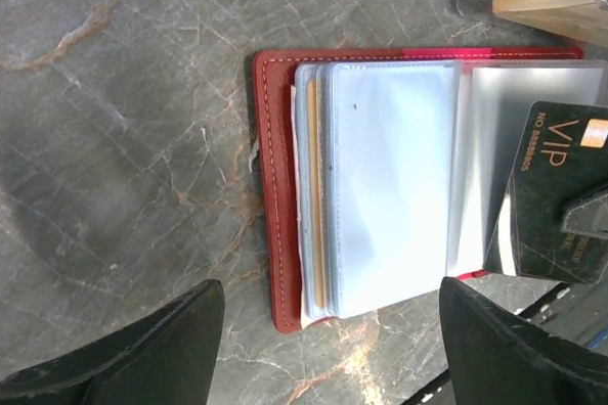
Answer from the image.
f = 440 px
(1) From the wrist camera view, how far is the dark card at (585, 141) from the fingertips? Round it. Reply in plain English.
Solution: Around 5 inches to the dark card at (585, 141).
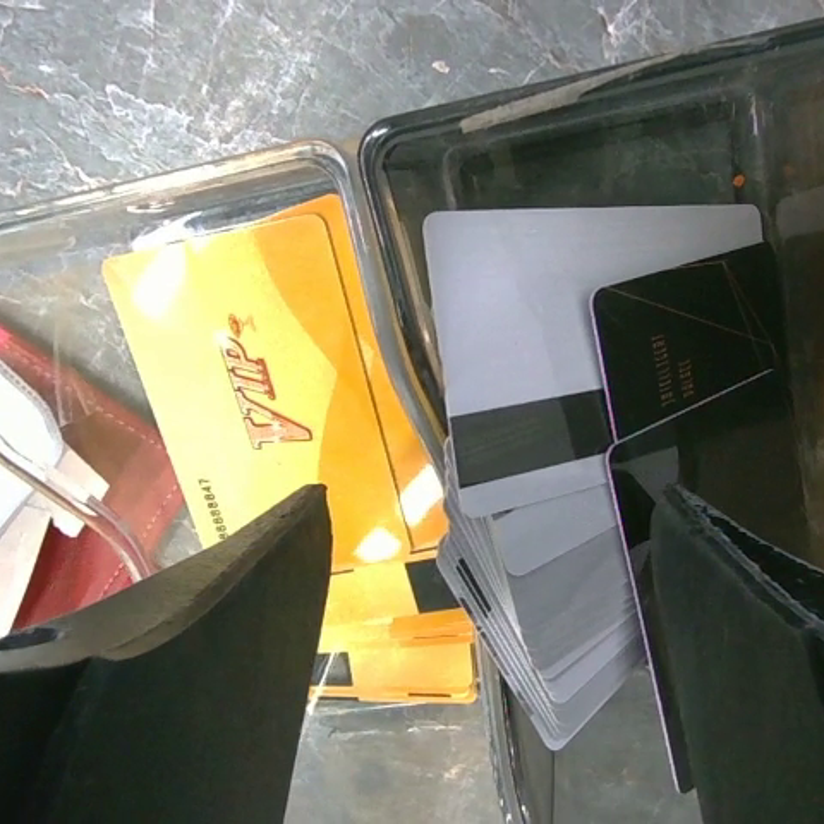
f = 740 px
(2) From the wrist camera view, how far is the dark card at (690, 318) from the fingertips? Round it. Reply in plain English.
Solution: Around 2 inches to the dark card at (690, 318).
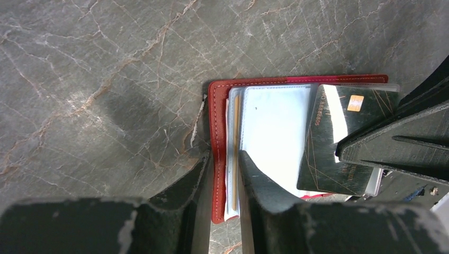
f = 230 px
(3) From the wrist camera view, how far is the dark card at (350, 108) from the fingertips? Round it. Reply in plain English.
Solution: Around 4 inches to the dark card at (350, 108).
